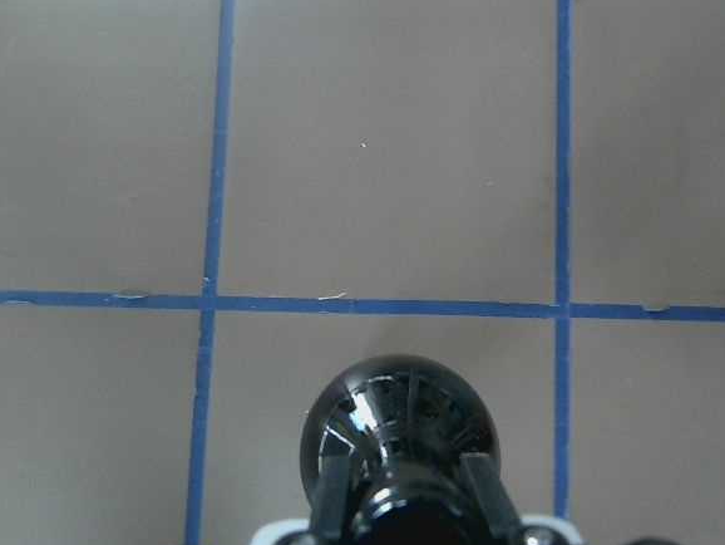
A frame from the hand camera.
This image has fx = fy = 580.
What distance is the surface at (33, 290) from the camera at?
The camera is separated from the surface at (33, 290) by 40.5 cm.
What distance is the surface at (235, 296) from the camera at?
The camera is separated from the surface at (235, 296) by 40.0 cm.
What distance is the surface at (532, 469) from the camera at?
The camera is separated from the surface at (532, 469) by 38.0 cm.
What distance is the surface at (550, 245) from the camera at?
The camera is separated from the surface at (550, 245) by 39.6 cm.
